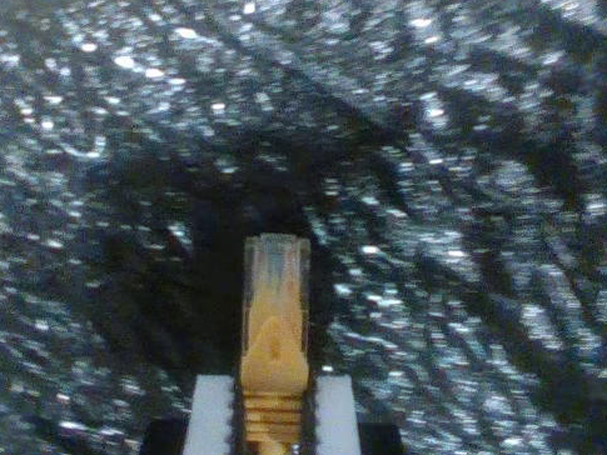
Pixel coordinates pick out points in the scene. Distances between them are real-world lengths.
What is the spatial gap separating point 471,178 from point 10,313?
3.58 inches

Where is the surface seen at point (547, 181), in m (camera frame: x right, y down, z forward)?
(0.048, -0.009, 0.153)

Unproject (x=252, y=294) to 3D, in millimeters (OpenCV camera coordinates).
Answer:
(-9, 12, 132)

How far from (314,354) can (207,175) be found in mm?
44

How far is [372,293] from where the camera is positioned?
6.04 inches

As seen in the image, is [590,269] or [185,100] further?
[590,269]

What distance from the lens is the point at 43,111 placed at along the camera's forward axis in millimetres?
132

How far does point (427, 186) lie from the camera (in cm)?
14.9

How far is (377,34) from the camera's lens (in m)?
0.14

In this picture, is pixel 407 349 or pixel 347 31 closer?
pixel 347 31

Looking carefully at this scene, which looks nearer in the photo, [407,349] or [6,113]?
[6,113]

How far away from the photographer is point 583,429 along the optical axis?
0.18 meters

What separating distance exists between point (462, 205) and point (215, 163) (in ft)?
0.16

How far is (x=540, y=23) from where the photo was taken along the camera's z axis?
144mm

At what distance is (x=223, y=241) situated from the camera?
0.473 feet

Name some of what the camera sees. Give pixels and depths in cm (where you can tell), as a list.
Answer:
- cable (274, 345)
- black bubble-wrap mat (497, 181): 15.1 cm

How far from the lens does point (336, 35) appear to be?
5.41 inches

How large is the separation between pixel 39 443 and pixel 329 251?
68 millimetres
